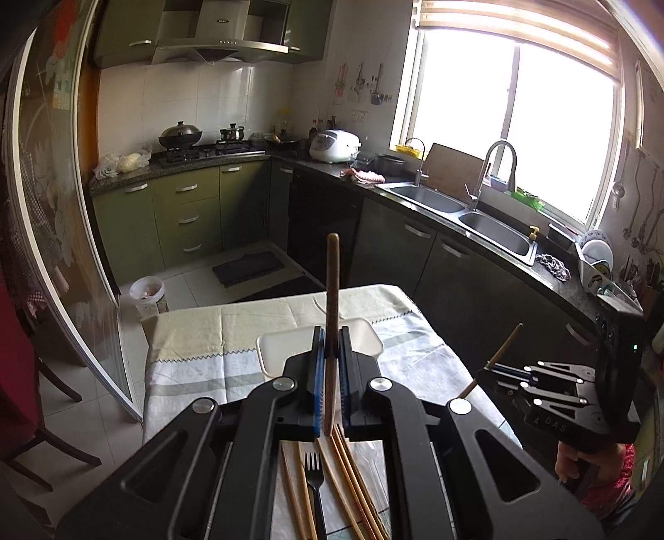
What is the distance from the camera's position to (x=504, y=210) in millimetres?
1142

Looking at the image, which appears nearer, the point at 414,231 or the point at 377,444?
the point at 377,444

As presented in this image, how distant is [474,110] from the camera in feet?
3.748

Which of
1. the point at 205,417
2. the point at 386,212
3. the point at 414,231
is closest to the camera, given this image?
the point at 205,417

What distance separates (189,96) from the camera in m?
1.399

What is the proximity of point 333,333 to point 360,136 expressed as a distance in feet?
6.204

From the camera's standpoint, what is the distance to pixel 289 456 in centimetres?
29.4

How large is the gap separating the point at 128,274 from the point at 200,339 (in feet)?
4.768

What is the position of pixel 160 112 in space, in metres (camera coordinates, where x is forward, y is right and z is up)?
(1.316, -1.271, 1.196)

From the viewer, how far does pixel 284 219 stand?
176.4 centimetres

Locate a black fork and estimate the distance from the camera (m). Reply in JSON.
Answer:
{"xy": [313, 477], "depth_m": 0.269}

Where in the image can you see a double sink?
(461, 209)

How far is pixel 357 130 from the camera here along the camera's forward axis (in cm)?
168.1

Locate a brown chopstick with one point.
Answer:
[332,283]

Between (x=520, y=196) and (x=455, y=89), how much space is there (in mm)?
799

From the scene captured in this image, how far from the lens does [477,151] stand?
123.8 cm

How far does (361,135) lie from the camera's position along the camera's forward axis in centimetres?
167.8

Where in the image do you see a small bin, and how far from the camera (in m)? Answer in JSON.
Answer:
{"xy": [147, 295], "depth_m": 1.281}

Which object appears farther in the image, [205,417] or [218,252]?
[218,252]

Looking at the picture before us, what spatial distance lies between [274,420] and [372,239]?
1193mm

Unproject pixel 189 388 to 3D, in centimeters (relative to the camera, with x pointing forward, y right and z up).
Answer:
(35.1, -23.6, -19.5)
